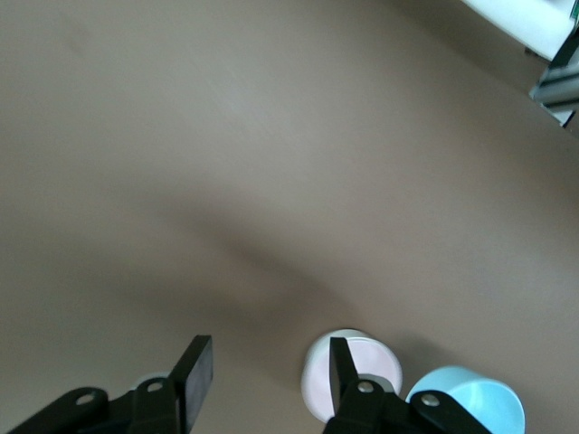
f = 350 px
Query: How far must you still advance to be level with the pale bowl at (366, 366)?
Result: 300 millimetres
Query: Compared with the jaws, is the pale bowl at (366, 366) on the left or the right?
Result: right
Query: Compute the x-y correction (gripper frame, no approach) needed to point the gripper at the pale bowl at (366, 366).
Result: right by 112 millimetres, down by 164 millimetres
